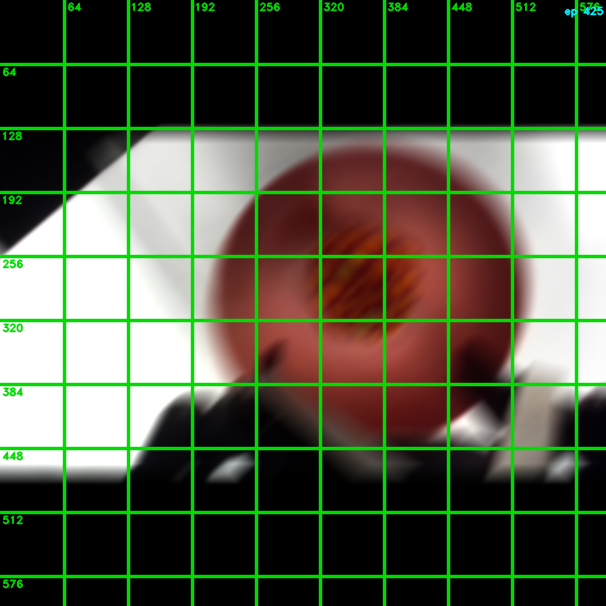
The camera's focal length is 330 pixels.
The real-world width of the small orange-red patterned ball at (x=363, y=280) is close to 7.2 centimetres.
